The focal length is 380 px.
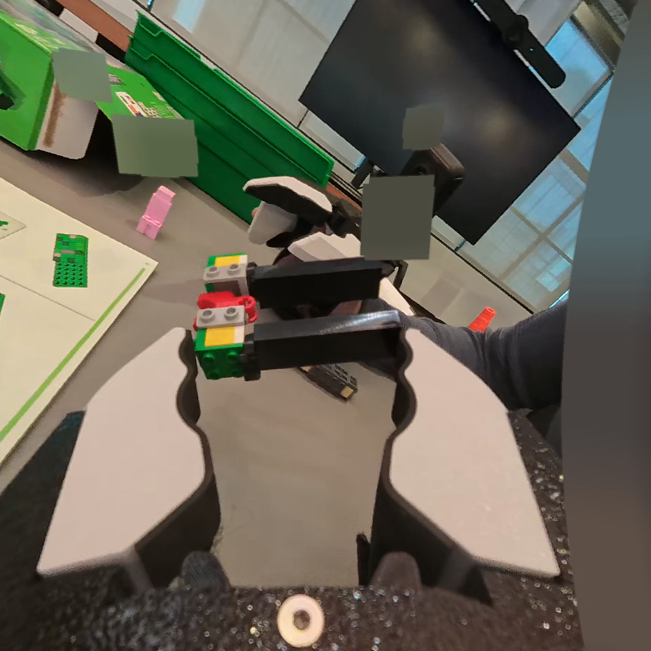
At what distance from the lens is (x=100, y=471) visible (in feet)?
0.225

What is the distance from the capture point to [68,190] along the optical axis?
0.298 metres

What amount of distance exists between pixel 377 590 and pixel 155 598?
3.0 cm

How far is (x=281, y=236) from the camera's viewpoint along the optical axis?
32.6 cm

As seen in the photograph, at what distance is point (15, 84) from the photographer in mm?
279

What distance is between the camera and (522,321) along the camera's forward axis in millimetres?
462

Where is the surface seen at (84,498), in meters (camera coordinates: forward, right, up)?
(0.063, -0.044, -0.032)

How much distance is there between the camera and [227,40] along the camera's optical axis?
11.521 ft

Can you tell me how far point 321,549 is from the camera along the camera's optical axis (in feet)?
0.589

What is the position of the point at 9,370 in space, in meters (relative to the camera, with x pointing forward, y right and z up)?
(0.145, -0.131, -0.019)

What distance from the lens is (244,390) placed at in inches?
9.48

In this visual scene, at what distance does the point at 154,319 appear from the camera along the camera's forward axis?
9.41 inches

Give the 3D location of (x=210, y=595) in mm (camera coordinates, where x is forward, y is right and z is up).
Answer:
(48, -16, -37)
